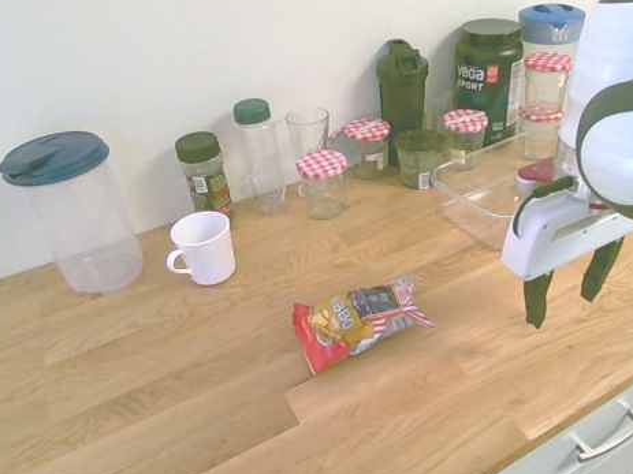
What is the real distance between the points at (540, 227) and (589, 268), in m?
0.175
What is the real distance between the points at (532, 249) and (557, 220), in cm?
3.5
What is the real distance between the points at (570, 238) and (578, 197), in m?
0.046
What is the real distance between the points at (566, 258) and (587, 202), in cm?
6.4
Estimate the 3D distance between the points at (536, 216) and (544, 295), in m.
0.119
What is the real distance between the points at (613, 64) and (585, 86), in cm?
2.9
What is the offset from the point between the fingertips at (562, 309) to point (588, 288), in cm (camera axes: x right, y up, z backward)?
3.4, 2.4, -0.8
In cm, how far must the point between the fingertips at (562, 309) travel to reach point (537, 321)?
5.1
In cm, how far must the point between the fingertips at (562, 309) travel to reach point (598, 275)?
5.6
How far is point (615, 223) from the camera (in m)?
0.556
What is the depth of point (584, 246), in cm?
54.8
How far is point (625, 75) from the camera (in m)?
0.430
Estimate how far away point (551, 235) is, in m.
0.513
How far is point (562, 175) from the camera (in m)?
0.508
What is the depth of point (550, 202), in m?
0.503
